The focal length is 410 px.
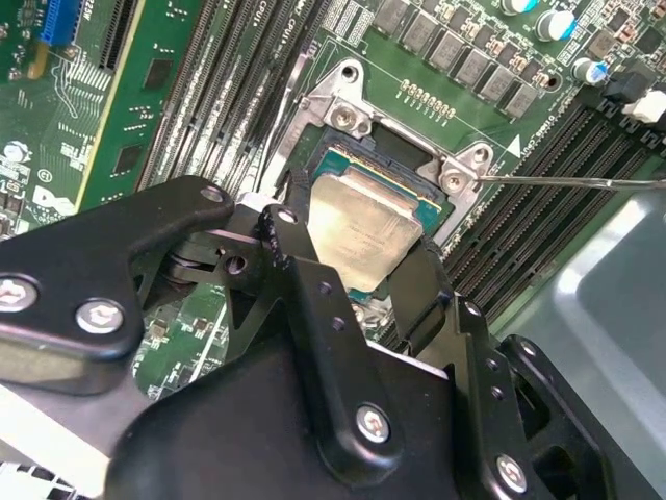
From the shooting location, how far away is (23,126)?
0.145 m

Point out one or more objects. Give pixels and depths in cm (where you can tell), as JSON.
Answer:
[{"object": "thin locking lever", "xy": [583, 180]}, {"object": "cpu", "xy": [364, 223], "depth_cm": 14.2}]

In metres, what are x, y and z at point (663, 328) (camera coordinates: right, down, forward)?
(0.108, 0.026, 0.133)

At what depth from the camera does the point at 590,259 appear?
0.169 metres

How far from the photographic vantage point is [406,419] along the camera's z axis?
0.244 ft

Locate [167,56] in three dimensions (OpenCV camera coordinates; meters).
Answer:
(-0.049, -0.057, 0.121)

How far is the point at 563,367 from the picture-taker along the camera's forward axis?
0.510 feet

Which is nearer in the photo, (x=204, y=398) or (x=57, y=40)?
(x=204, y=398)

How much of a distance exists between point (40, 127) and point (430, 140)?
140 millimetres

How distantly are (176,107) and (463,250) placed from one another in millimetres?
121

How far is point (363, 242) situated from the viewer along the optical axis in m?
0.147

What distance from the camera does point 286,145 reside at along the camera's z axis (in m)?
0.148

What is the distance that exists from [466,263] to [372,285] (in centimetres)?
4.3

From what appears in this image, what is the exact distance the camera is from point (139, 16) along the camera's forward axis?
0.100 metres

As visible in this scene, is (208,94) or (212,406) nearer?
(212,406)

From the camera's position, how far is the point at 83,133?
0.147m

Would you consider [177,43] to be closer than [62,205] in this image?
Yes

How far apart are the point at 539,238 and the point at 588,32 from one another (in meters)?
0.074
